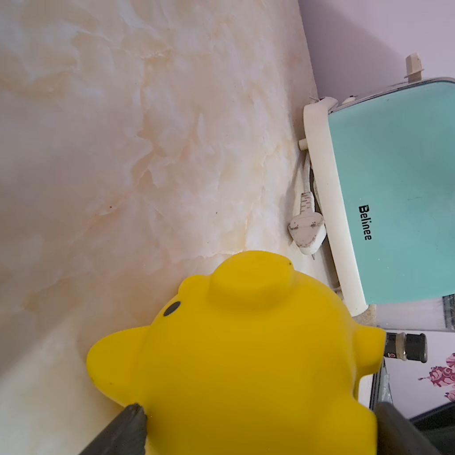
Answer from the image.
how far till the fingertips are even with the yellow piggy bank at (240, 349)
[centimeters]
roughly 1.1 cm
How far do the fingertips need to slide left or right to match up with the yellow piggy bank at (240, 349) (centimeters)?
0.5 cm left
